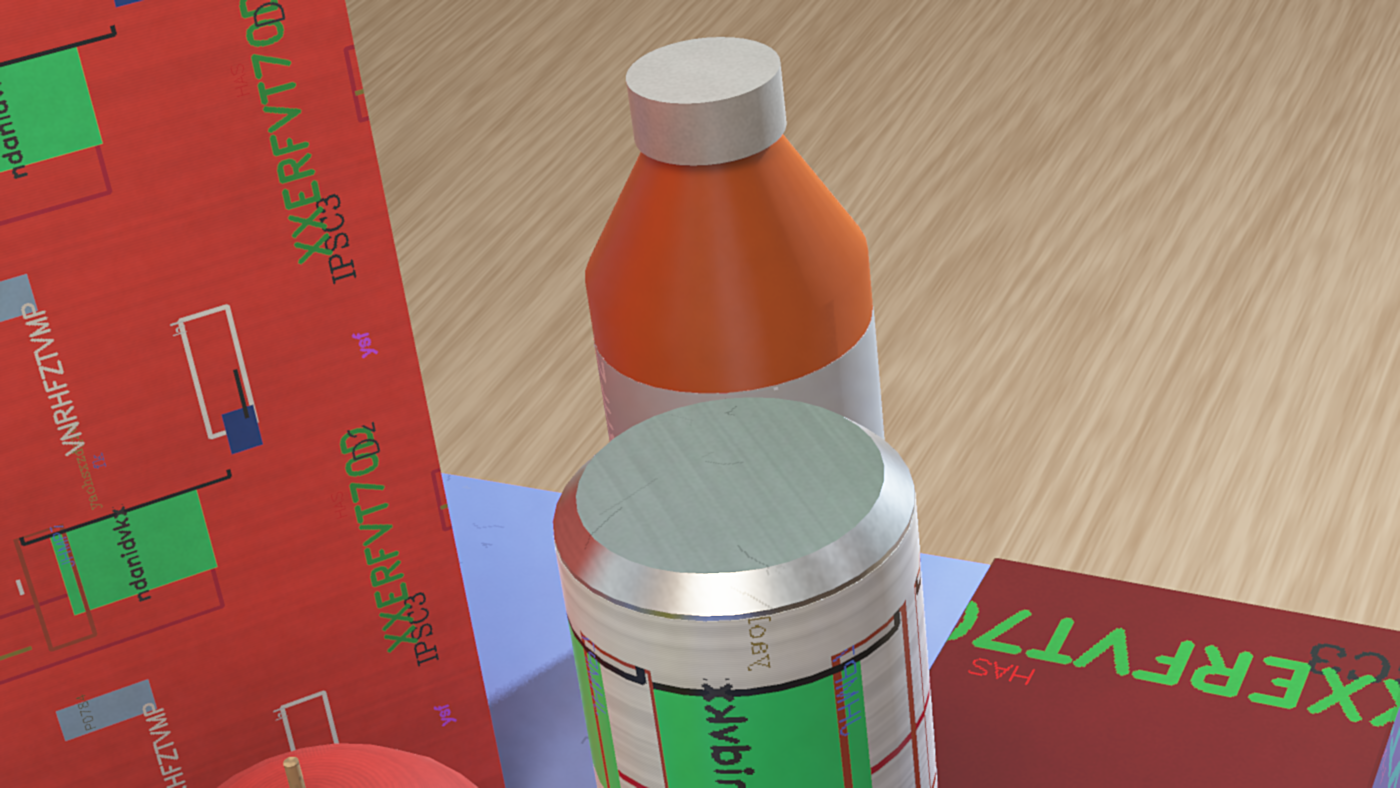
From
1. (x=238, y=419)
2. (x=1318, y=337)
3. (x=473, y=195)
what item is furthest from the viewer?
(x=473, y=195)

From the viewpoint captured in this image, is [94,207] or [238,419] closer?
[94,207]

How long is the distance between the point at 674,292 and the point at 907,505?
12.7cm

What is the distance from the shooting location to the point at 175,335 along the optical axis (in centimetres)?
40.1

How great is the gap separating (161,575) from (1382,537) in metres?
1.280

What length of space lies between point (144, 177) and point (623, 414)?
0.125 meters

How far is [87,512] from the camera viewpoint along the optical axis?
409mm

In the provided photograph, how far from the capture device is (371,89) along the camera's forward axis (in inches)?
93.76

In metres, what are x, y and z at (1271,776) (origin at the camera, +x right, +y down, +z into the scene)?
(0.103, 0.069, 0.428)

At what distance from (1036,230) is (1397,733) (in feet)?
5.113

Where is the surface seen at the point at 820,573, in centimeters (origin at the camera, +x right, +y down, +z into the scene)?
(1.7, 2.5, 32.5)

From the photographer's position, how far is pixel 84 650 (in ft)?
1.383

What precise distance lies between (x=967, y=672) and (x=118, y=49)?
7.92 inches

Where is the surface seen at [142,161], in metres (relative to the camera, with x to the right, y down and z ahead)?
(-0.091, -0.038, 0.385)

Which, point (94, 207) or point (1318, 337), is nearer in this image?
point (94, 207)

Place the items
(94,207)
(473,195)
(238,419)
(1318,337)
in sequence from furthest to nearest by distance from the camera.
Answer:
(473,195)
(1318,337)
(238,419)
(94,207)

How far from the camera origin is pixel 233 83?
15.17 inches

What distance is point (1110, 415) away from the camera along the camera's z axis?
1.735 meters

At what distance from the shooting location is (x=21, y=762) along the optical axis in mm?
426

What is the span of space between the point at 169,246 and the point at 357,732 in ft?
0.364

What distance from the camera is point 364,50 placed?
2.468 meters

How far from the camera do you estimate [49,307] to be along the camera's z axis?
0.389m

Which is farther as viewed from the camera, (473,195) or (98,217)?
(473,195)
